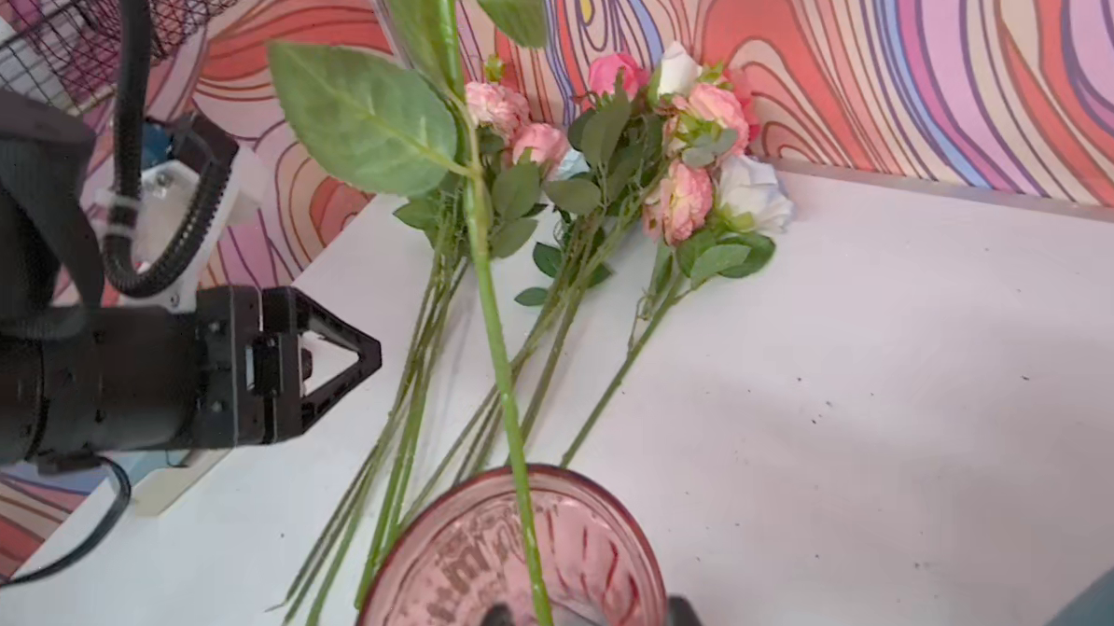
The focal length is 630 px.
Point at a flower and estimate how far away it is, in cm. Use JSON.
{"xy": [678, 205], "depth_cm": 53.3}
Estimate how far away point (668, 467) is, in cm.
44.0
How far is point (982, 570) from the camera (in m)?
0.353
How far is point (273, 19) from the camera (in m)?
0.669
